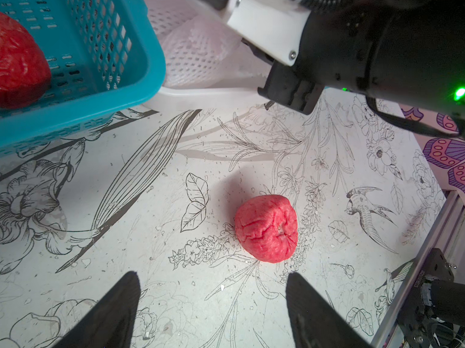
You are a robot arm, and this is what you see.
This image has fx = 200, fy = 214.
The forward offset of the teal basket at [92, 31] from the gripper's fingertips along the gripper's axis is 17.4 centimeters.
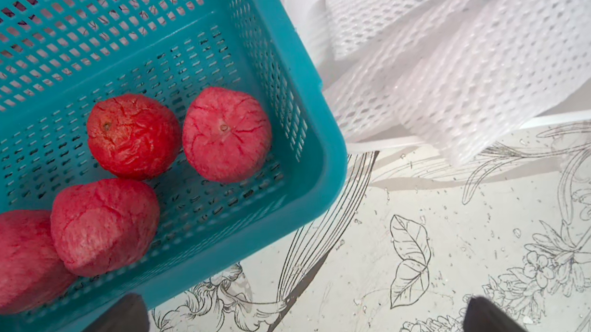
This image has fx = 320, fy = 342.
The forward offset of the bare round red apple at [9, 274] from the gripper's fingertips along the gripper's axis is 9.6 centimeters.
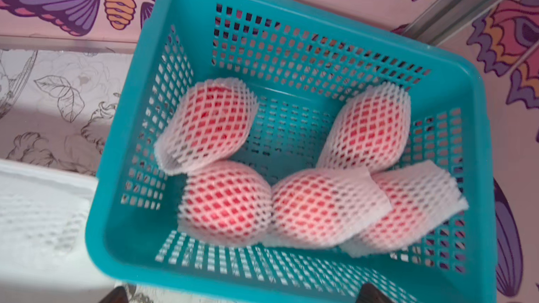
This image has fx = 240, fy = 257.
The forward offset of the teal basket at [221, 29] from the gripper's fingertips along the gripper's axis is 23.3 centimeters.
